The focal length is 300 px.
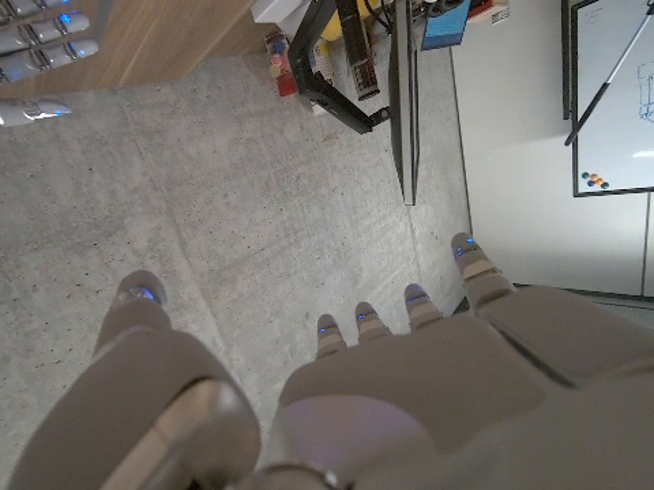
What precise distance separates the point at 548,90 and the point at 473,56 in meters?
0.474

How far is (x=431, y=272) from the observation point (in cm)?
192.8

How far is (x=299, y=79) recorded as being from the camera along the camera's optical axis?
0.733 meters

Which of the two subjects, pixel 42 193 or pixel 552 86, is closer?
pixel 42 193

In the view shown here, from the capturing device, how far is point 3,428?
1.881 ft

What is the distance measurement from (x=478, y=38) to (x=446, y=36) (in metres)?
0.707

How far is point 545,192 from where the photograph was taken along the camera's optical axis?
1.954 m

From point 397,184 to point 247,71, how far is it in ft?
3.066

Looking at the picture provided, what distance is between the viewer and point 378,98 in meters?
1.506

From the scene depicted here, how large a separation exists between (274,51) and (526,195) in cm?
184.5

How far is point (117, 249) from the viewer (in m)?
0.724

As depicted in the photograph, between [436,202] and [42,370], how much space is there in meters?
1.939

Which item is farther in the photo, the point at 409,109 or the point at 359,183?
the point at 359,183

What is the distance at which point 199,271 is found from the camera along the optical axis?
87.1 centimetres

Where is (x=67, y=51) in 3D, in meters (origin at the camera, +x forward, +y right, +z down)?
(0.333, -0.290, -0.198)

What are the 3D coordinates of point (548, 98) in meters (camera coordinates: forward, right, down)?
(1.800, 1.241, -0.754)

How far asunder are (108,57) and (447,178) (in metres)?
1.922

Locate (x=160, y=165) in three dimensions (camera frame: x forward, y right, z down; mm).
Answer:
(798, -448, -195)

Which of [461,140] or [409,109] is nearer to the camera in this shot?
[409,109]

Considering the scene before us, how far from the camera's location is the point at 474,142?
2.134m

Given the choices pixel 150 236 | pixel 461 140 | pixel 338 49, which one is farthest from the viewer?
pixel 461 140

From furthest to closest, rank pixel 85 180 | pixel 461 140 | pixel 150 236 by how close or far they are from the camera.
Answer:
pixel 461 140 → pixel 150 236 → pixel 85 180

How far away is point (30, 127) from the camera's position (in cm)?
62.0
